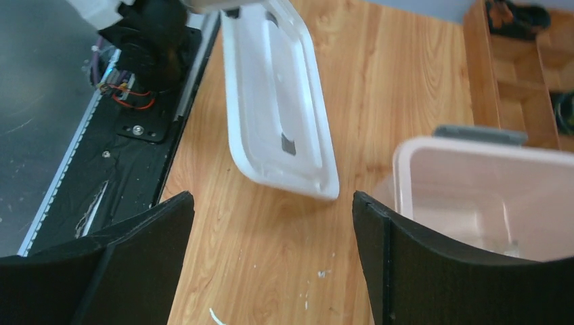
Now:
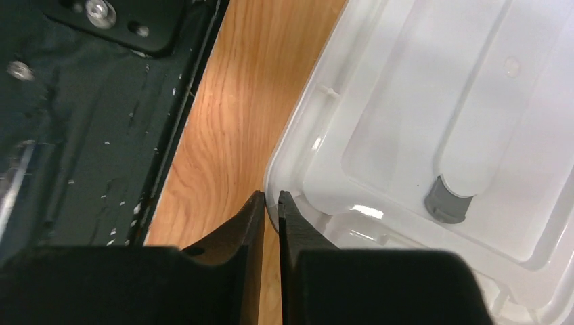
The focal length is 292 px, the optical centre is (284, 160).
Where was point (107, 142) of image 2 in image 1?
[137, 179]
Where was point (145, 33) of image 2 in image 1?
[154, 135]
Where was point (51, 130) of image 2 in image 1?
[115, 176]
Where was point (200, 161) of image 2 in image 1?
[177, 183]
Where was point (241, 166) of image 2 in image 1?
[195, 183]
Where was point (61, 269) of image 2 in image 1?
on the gripper
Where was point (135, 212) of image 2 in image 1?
[149, 207]
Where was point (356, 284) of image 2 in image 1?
on the gripper
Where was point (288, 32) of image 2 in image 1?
[212, 128]
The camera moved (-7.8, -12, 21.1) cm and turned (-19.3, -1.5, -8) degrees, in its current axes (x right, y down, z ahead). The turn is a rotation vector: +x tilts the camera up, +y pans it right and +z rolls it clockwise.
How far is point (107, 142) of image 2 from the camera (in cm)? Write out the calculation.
Match in image 1: (137, 179)
Lens distortion: small
With the camera's turn undone = (137, 179) rotated by (19.3, 1.5, 8) degrees = (146, 58)
Disparity in y = 58 - 142 = -84 px
Pixels from centre = 58 - 160 = -102 px
Depth = (focal length · move down - pixels from centre · move ahead) / disparity = (292 · (-12) - (-102) · 21.1) / (-84) = (-3504 - (-2152.2)) / (-84) = -1351.8 / (-84) = 16.1 cm
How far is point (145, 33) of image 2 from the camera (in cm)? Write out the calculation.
Match in image 1: (154, 135)
Lens distortion: small
With the camera's turn undone = (154, 135) rotated by (19.3, 1.5, 8) degrees = (163, 10)
Disparity in y = 10 - 33 = -23 px
Pixels from centre = 10 - 160 = -150 px
Depth = (focal length · move down - pixels from centre · move ahead) / disparity = (292 · (-12) - (-150) · 21.1) / (-23) = (-3504 - (-3165)) / (-23) = -339 / (-23) = 14.7 cm
